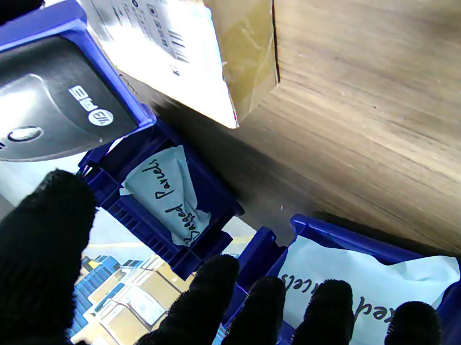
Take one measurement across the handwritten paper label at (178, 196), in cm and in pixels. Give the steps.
True size ~ 12.3 cm
Endpoints: (142, 162), (208, 223)
Size in the image = sqrt((208 - 142)**2 + (223 - 162)**2) = 90 px
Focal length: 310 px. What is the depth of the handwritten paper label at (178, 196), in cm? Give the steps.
Depth = focal length * true size / size in the image = 310 * 12.3 / 90 = 42.4 cm
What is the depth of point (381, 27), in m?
0.13
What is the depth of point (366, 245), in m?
0.25
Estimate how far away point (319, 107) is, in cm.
19.3
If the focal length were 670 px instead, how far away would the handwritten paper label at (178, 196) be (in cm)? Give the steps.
Depth = focal length * true size / size in the image = 670 * 12.3 / 90 = 91.6 cm
